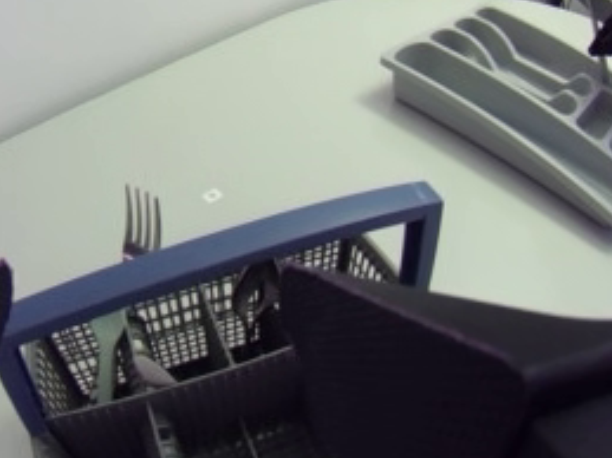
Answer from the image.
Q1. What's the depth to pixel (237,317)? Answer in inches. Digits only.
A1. 13

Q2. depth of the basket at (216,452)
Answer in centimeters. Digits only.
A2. 34

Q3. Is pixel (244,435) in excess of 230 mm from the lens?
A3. Yes.

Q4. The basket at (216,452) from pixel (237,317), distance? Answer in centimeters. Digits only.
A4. 10

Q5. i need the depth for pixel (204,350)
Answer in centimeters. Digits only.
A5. 38

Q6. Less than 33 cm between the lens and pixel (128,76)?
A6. No.

